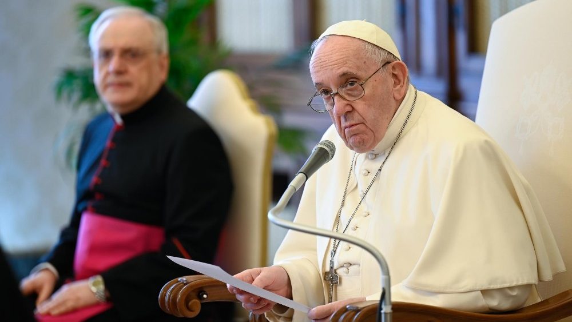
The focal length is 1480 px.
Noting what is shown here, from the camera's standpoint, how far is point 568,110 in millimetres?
4426

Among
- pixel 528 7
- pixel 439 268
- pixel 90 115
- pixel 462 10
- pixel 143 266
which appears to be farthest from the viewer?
pixel 90 115

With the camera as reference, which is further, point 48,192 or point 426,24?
point 48,192

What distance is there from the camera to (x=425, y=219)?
4004 millimetres

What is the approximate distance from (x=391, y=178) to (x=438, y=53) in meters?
4.28

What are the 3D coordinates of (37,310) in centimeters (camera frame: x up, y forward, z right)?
(-64, 635, -107)

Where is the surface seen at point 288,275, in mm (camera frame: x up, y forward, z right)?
(-340, 4383, 8)

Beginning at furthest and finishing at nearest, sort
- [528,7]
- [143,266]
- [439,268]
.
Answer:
[143,266]
[528,7]
[439,268]

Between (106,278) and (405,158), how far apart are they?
2236 millimetres

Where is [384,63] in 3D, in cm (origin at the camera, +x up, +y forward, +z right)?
(27, 408, 27)

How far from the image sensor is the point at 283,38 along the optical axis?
11367mm

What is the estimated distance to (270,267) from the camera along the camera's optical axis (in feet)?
14.1

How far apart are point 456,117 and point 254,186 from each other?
2361 mm

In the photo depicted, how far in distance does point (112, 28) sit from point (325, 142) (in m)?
3.50

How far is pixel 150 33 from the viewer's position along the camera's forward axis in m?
7.06

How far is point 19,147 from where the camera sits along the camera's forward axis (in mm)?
14437

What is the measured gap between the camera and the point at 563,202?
4.37 m

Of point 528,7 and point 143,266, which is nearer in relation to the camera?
point 528,7

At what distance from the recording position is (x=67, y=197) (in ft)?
46.6

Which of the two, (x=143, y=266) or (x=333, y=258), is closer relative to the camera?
(x=333, y=258)

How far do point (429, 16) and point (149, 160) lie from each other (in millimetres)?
2482

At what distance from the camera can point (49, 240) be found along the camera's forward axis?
570 inches

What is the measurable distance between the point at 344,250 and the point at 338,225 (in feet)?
0.77
